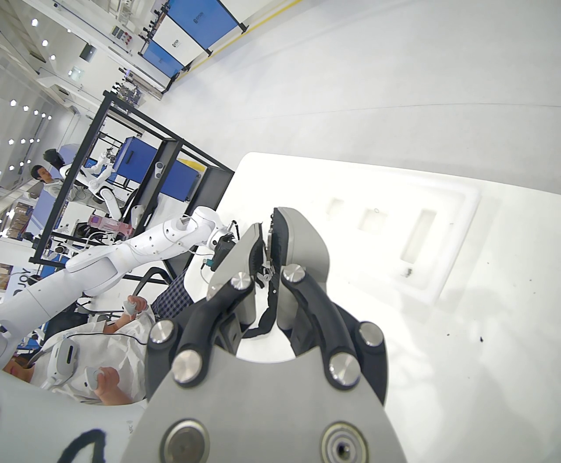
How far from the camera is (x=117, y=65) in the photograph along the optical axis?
15.674ft

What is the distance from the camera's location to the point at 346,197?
18.42 inches

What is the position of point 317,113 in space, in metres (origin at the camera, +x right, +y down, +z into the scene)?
(0.342, -0.818, 1.574)

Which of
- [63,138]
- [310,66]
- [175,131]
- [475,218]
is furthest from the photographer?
[63,138]

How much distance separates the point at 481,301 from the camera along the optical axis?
0.956ft

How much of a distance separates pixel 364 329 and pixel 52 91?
7723 millimetres

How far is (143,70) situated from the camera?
15.752ft

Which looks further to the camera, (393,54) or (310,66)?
(310,66)

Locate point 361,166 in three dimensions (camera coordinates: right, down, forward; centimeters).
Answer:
(19.9, -12.2, 46.4)

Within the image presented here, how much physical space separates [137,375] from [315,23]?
304.5cm

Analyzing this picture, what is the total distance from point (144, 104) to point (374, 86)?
21.190 feet

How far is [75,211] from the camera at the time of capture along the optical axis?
368.3cm

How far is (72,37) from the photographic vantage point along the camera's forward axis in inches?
164.79

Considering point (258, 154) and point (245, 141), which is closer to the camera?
point (258, 154)

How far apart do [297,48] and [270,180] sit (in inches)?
85.29

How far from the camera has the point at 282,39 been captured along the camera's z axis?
237.7 cm

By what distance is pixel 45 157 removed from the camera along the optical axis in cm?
239.0
